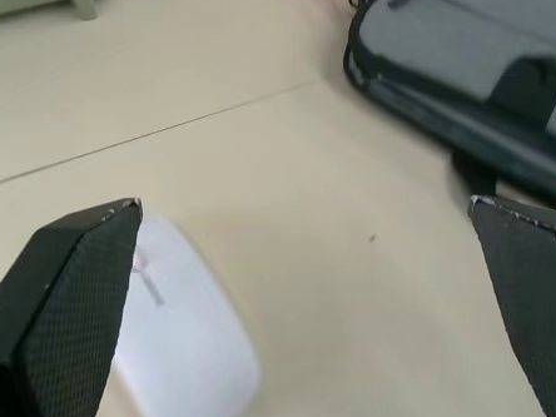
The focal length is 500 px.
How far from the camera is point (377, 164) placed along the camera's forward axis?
0.315m

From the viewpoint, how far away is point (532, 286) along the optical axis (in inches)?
3.21

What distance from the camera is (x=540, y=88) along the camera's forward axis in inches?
12.18

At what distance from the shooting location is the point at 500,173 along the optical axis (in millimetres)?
321

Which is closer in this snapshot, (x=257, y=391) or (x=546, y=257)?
(x=546, y=257)

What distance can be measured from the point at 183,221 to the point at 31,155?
0.097 meters

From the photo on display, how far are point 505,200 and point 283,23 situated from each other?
305mm

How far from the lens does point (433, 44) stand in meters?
0.319

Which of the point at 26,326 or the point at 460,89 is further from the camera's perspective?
the point at 460,89

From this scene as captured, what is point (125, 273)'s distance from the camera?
0.093 meters

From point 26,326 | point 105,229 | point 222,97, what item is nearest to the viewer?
point 26,326

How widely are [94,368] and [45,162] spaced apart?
234mm

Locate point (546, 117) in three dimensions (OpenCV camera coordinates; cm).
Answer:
(16.7, -5.7, 30.0)

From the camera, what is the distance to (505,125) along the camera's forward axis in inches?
11.93

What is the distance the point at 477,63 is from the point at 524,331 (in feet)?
0.886

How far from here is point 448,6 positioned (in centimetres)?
33.8

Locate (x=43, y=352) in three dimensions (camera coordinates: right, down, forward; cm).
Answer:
(-3.0, 1.8, 6.2)

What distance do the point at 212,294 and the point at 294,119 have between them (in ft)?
0.435

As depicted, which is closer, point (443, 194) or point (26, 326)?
point (26, 326)

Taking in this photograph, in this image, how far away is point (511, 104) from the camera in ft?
0.988

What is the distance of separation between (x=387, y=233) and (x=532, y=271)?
0.694 ft

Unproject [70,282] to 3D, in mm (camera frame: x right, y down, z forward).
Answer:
(-29, 10, 68)

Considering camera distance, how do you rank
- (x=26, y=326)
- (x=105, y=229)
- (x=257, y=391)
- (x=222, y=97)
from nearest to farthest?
1. (x=26, y=326)
2. (x=105, y=229)
3. (x=257, y=391)
4. (x=222, y=97)
